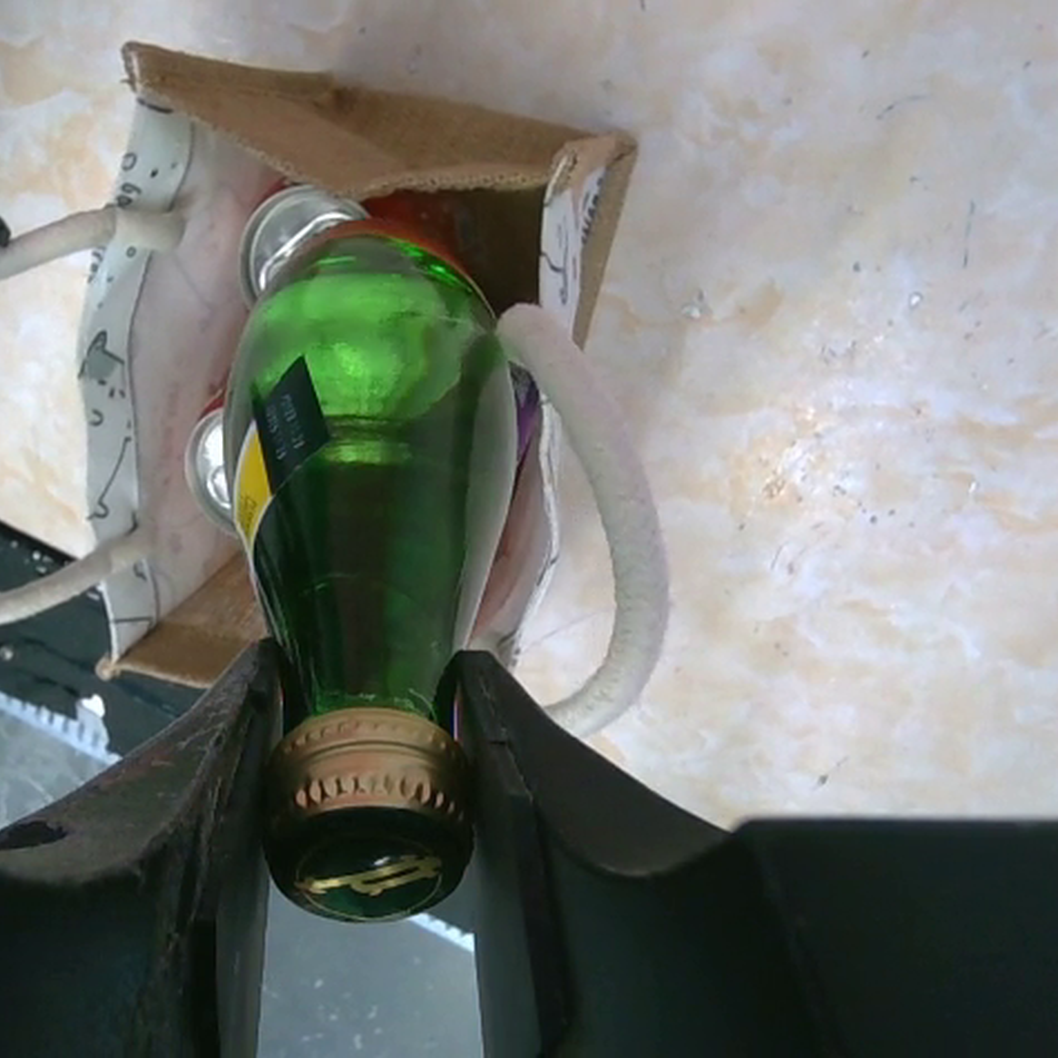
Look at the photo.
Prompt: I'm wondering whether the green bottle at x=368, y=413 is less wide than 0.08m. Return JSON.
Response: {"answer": true}

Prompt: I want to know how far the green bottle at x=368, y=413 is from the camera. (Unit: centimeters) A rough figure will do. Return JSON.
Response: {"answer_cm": 16}

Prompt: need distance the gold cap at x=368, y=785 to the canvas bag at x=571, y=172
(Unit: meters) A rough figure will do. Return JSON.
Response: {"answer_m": 0.17}

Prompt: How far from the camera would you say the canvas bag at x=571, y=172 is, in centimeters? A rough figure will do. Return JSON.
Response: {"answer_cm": 22}

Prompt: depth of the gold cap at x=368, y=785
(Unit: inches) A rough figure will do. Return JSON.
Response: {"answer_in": 4}

